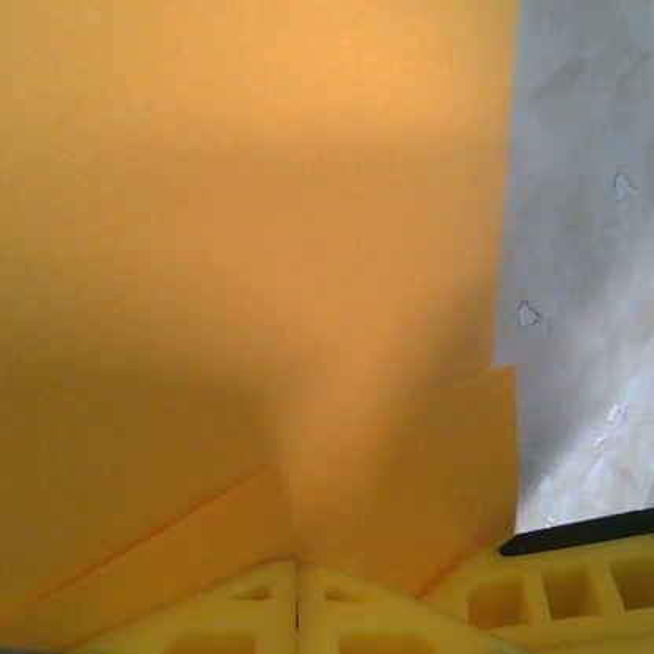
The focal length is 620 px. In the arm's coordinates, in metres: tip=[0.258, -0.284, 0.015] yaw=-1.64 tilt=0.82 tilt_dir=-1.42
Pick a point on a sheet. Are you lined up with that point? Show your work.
Sheet: pixel (192, 222)
Spot straight below the gripper: (288, 588)
Error right in the picture ≈ -0.016 m
Error up in the picture ≈ 0.056 m
Picture right, in the arm's axes = (cos(yaw), sin(yaw)) = (cos(-1.64), sin(-1.64)) = (-0.069, -0.998)
Picture up, in the arm's axes = (-sin(yaw), cos(yaw)) = (0.998, -0.069)
Move = error right × picture right + error up × picture up = -0.016 × (-0.069, -0.998) + 0.056 × (0.998, -0.069) = (0.057, 0.012) m
New position = tip + move = (0.258, -0.284) + (0.057, 0.012) = (0.315, -0.272) m
Distance to move = √(0.057² + 0.012²) = 0.058 m
Lined up (within 0.02 m)? 0.058 ≥ 0.02, so no
